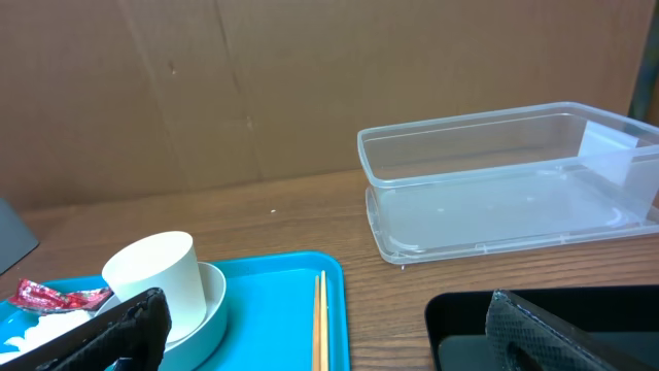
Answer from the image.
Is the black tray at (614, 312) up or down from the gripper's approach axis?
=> Down.
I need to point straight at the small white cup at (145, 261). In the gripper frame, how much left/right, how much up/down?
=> Left by 17.2 centimeters / down by 12.5 centimeters.
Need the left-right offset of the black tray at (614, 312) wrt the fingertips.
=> Right by 22.1 centimeters.
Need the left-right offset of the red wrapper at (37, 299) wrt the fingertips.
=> Left by 32.2 centimeters.
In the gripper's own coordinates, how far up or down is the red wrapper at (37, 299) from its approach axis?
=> Down by 19.8 centimeters.
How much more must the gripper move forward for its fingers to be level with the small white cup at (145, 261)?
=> 18.2 centimeters.
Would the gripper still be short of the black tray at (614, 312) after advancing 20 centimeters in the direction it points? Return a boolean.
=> False
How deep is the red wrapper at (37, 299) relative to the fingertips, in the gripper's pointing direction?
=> 20.7 centimeters.
